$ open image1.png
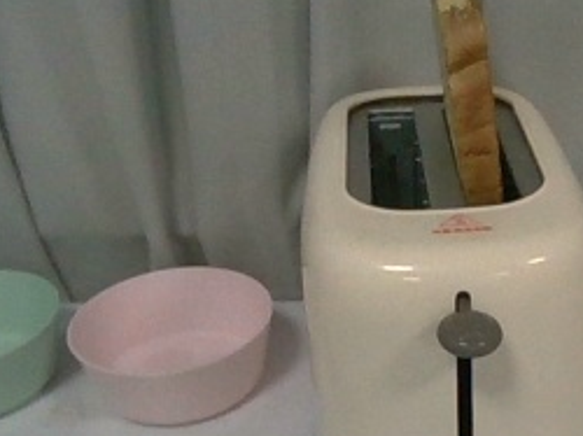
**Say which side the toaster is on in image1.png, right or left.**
right

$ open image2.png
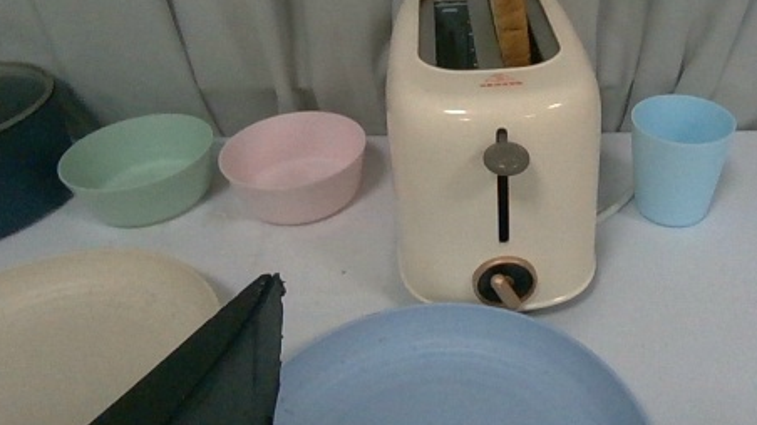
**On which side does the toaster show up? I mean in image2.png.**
right

